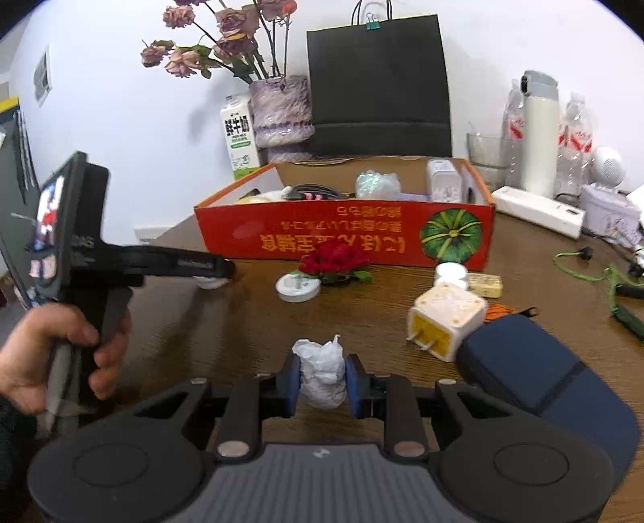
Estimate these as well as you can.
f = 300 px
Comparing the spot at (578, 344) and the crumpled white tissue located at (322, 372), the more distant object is the spot at (578, 344).
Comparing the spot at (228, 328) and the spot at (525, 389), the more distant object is the spot at (228, 328).
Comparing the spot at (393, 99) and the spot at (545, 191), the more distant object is the spot at (393, 99).
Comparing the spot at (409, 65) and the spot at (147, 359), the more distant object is the spot at (409, 65).
